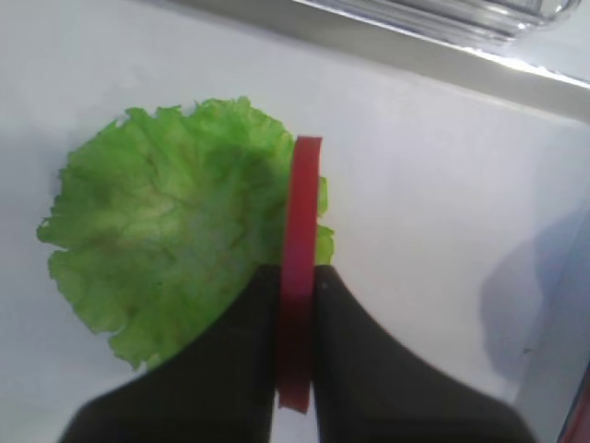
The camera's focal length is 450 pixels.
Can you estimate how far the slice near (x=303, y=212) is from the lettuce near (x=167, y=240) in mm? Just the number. 110
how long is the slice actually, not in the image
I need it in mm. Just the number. 70
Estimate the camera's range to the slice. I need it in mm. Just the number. 107
